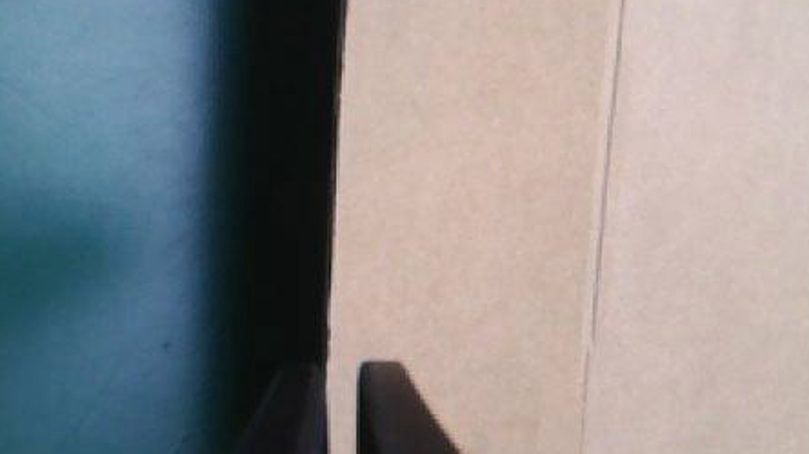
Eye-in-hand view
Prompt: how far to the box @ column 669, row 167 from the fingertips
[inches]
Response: My estimate: 6.0 inches.

